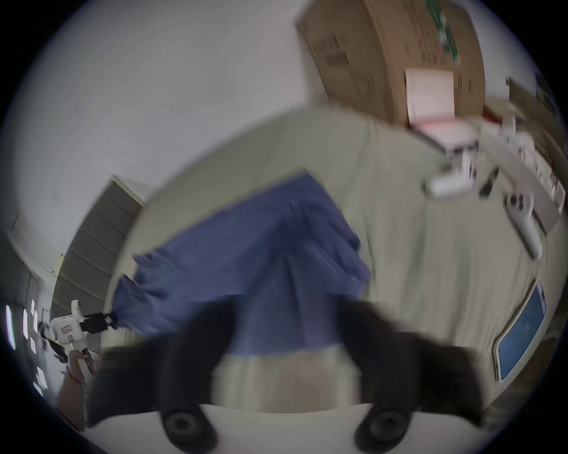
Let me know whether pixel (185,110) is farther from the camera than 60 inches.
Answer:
no
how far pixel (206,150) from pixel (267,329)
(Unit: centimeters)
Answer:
They're about 103.0 centimeters apart.
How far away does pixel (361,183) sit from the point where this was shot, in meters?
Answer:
Around 0.263 meters.
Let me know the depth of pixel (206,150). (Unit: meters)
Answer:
0.882 meters or so.
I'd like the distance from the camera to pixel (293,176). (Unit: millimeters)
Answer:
341 millimeters.
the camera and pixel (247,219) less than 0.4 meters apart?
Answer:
yes
